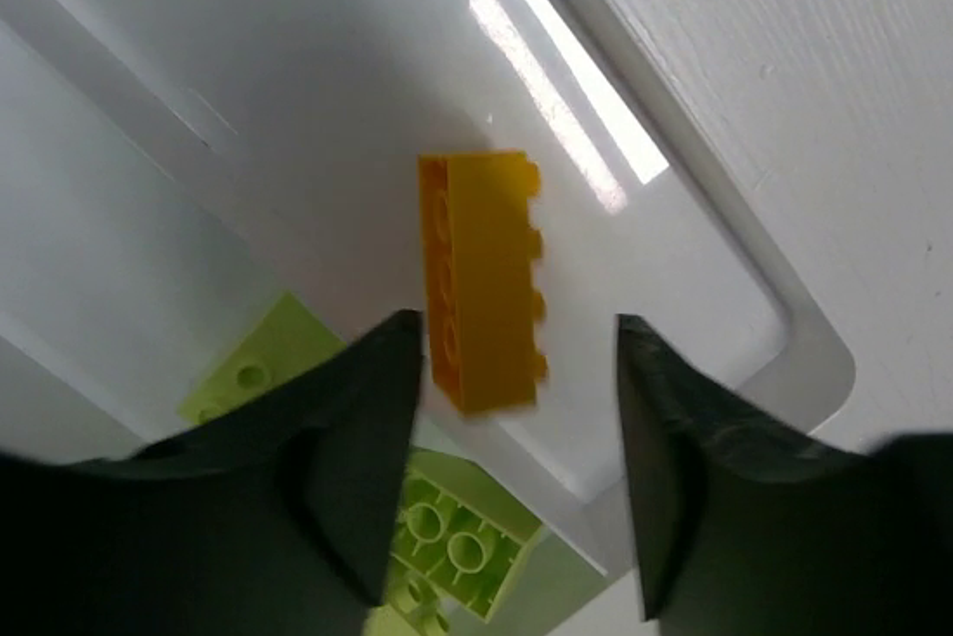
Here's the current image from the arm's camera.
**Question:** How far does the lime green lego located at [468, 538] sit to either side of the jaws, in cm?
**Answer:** Left 1.7 cm

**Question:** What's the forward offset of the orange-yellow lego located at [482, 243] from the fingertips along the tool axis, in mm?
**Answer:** 19 mm

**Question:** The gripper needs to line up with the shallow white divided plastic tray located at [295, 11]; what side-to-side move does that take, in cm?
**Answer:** Left 5.8 cm

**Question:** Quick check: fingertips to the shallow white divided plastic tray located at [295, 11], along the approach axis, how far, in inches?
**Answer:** 3.0 in

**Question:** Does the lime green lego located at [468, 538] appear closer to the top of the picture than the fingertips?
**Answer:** No

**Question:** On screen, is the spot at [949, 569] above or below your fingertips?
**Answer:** Below

